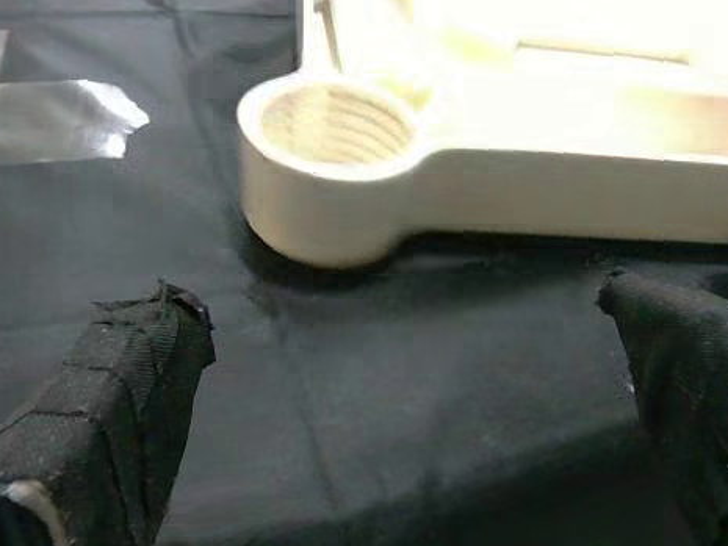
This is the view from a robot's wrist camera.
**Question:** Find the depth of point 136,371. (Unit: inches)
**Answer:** 3.0

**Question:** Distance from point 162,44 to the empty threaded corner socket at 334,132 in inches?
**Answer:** 5.1

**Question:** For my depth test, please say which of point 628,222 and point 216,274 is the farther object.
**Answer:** point 628,222

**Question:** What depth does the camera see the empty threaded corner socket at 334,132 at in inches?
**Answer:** 8.2

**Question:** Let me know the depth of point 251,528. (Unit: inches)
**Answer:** 5.5

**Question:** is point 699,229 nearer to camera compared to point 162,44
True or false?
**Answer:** true

